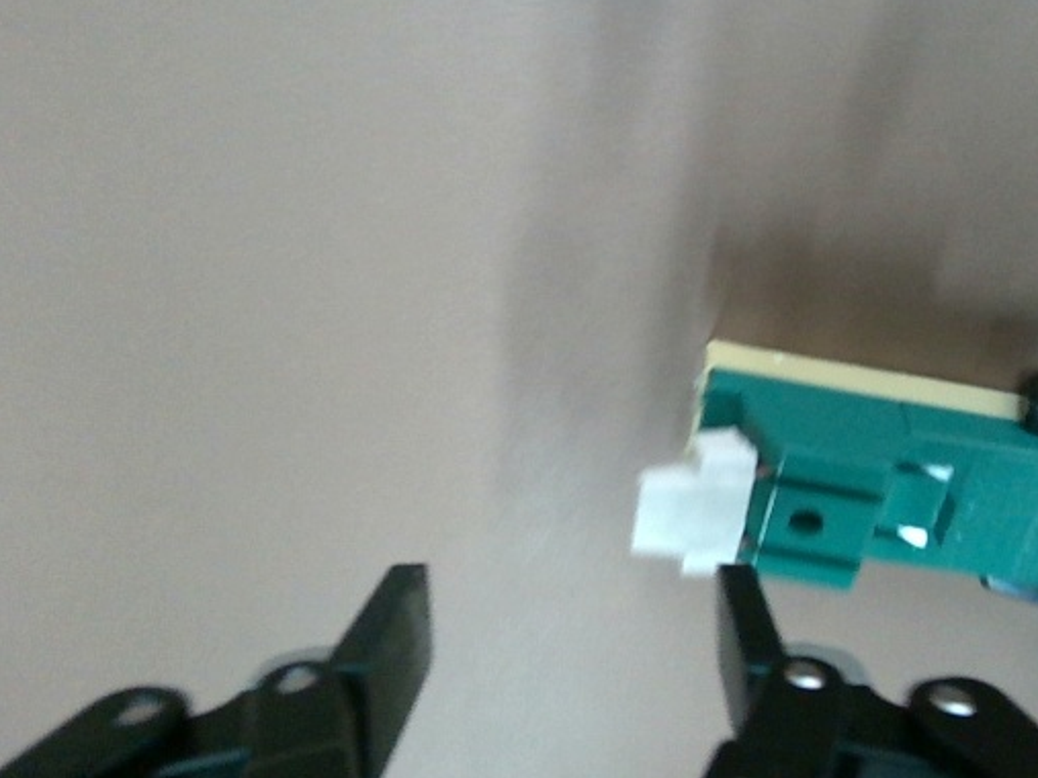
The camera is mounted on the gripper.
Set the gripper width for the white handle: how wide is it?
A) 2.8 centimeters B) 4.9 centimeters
A

